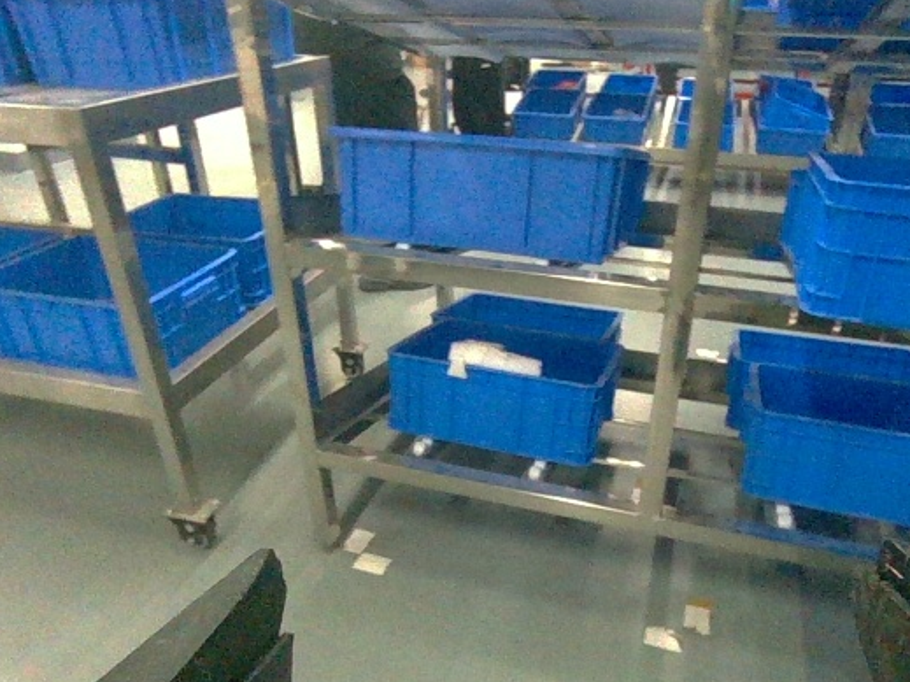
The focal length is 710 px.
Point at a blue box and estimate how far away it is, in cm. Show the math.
Pixel: (554, 200)
Edges: (482, 250), (492, 137)
Size in the image = sqrt((492 - 482)^2 + (250 - 137)^2) = 113 px
Real size: about 16.8 cm
Depth = focal length * real size / size in the image = 710 * 16.8 / 113 = 105.6 cm
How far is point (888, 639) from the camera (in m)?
0.095
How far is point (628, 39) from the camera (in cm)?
123.1
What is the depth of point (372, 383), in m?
1.576
